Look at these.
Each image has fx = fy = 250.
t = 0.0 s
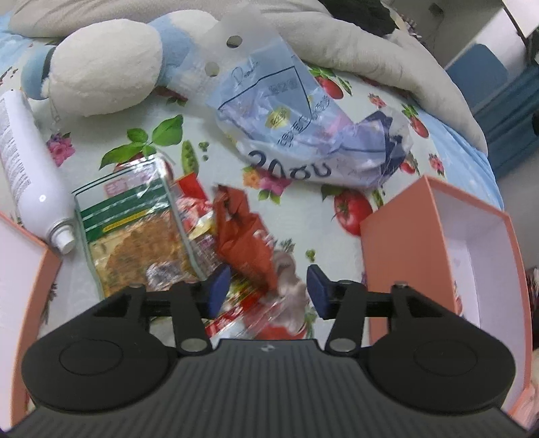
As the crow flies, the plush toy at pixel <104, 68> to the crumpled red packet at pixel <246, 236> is 208 millimeters.
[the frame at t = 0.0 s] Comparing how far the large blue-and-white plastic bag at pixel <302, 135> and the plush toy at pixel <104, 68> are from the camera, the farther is the large blue-and-white plastic bag.
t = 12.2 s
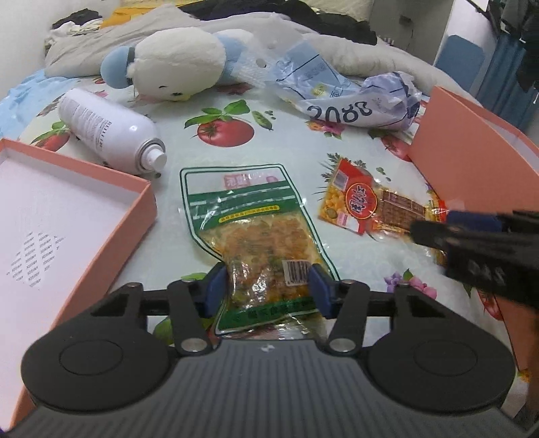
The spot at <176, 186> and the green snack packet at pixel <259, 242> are 109 millimeters apart.
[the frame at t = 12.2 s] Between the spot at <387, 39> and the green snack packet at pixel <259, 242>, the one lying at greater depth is the spot at <387, 39>.
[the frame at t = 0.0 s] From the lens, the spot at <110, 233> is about 198 millimeters away.
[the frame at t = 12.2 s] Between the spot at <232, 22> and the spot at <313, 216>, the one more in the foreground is the spot at <313, 216>.
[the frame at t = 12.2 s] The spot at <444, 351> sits 48 millimeters from the camera.
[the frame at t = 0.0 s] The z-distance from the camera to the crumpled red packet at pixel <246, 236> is 218 millimeters.
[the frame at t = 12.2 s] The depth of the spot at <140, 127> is 196 millimeters.
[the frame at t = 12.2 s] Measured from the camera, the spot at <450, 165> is 247 millimeters away.
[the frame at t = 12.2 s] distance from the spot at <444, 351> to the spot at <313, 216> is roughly 172 millimeters
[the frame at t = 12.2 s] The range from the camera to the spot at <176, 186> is 219 millimeters.
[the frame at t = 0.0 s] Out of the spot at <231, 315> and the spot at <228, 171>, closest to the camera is the spot at <231, 315>.
